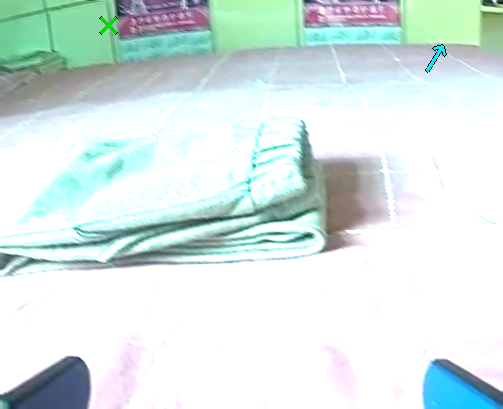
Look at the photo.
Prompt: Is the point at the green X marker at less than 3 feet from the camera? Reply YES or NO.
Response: NO.

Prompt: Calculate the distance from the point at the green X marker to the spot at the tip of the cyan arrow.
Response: About 4.2 feet, straight-line.

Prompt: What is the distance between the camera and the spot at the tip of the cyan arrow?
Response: It's roughly 4.3 feet from the lens.

